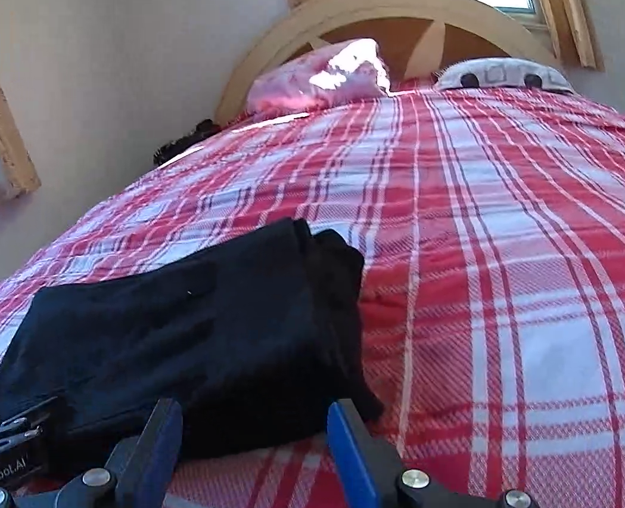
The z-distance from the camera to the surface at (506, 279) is 19.9 centimetres.
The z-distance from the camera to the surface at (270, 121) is 122.9 centimetres.
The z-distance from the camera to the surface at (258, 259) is 21.2 centimetres.
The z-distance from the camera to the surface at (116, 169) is 175.6 centimetres.
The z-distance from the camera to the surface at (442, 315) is 19.7 centimetres.
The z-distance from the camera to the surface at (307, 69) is 128.0 centimetres.
